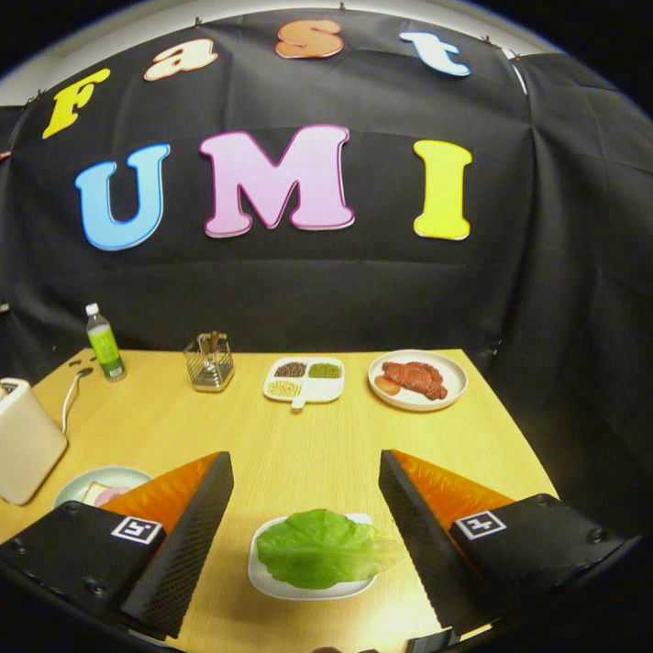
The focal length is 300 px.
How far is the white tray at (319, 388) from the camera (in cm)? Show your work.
Actual size ~ 16.1 cm
Opposite edges: (263, 383), (344, 383)
Size in the image = 344 - 263 = 81 px
Distance = focal length * actual size / size in the image = 300 * 16.1 / 81 = 59.6 cm
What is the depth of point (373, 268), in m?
0.706
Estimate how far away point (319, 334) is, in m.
0.791
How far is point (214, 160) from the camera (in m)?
0.585
